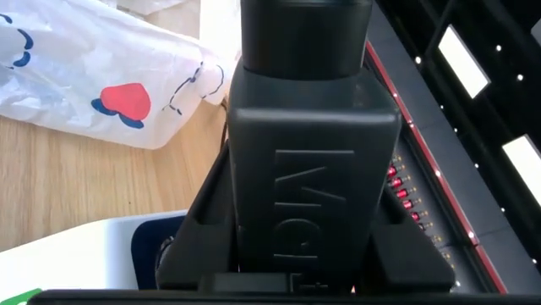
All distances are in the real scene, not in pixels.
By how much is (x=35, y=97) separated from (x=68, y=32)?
0.034 meters

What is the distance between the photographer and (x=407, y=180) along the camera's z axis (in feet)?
5.995

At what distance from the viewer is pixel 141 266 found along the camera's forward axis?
0.104 meters

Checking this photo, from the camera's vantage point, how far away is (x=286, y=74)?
0.203 feet

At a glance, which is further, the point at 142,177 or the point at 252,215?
the point at 142,177

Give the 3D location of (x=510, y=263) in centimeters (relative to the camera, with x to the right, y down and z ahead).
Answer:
(149.6, 67.7, 171.4)

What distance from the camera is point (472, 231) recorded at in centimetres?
164.4

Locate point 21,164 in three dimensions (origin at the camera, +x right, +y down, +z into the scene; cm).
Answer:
(-11.8, 0.5, 13.3)

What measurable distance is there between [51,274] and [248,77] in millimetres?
98

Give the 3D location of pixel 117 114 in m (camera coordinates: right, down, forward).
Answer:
(-0.084, -0.022, 0.155)

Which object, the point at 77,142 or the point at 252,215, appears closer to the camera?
the point at 252,215

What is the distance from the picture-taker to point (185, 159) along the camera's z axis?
282 millimetres

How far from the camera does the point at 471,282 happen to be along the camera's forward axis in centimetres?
164.1

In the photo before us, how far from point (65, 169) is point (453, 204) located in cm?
201.7

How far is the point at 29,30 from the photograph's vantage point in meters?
0.120

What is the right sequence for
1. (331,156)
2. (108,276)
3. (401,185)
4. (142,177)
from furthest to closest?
(401,185) > (142,177) > (108,276) > (331,156)

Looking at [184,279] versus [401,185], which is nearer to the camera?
[184,279]

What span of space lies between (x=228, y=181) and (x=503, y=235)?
2334 mm

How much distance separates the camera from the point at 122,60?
147 mm

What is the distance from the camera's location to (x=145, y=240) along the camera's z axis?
0.365ft

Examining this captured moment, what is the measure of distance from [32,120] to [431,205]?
2.063 metres

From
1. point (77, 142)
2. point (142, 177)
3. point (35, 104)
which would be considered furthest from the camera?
point (142, 177)
